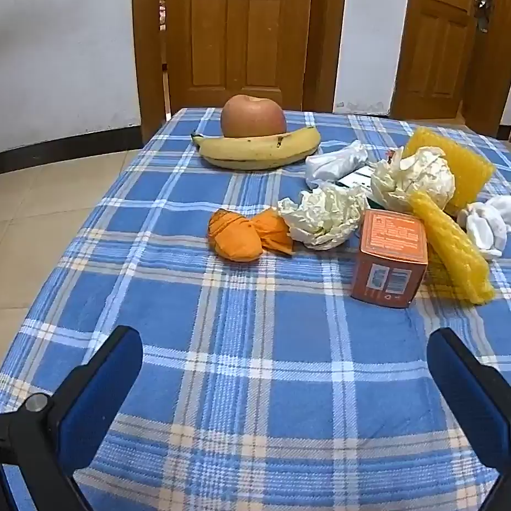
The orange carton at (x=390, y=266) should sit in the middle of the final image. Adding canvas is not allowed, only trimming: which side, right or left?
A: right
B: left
B
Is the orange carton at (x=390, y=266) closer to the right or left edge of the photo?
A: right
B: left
A
